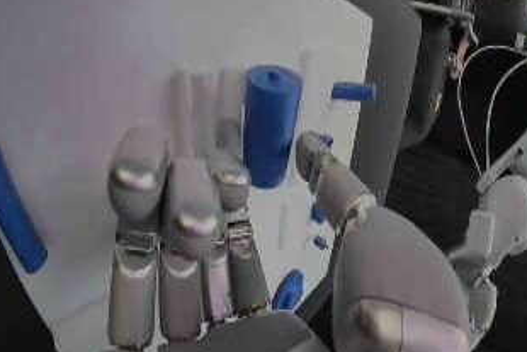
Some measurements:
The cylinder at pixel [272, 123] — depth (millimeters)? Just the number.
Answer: 131
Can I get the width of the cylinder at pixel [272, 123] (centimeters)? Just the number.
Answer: 3
